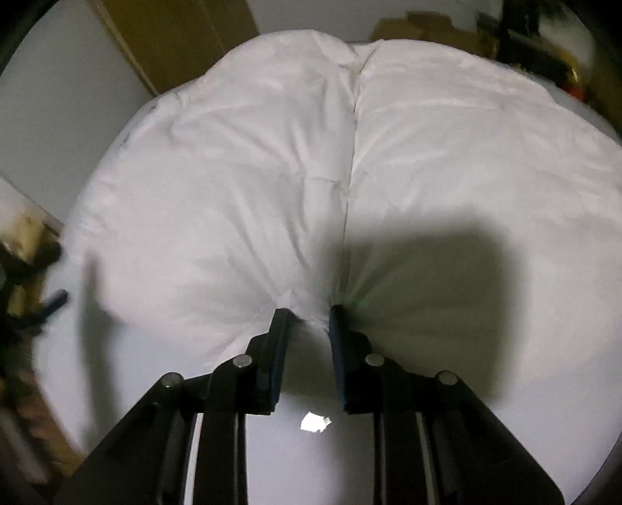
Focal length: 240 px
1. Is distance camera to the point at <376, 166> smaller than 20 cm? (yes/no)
yes
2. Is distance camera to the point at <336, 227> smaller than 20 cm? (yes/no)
yes
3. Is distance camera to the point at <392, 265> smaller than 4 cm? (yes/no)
no
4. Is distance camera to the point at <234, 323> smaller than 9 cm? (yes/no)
no
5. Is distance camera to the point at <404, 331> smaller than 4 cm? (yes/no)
no
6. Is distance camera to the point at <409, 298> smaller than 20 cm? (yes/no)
yes
